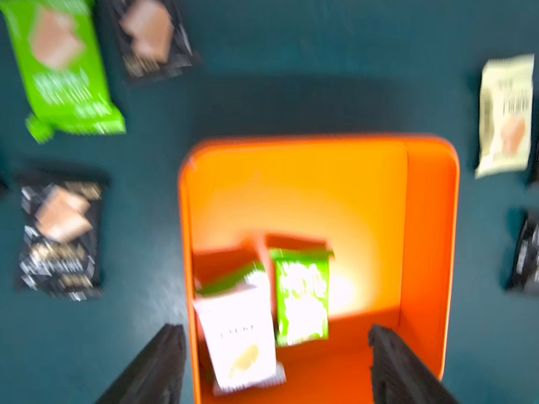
### Moving your eyes upward from the bottom of the picture, which do you hit first: the green packet located at (50, 17) or the black cookie packet located at (62, 202)?
the black cookie packet

### Suppose the black cookie packet located at (62, 202) moved straight down the image without any sideways drift. Would it end up in the left half of the frame?
yes

### Measuring the gap starting at the green packet located at (50, 17) and ending at the gripper, which direction would the ruler point, from the camera's view, left or right?
right

### Using the usual image convention with the origin at the top-left corner, which has a smaller row index: the green packet located at (50, 17) or the black cookie packet located at (62, 202)?
the green packet

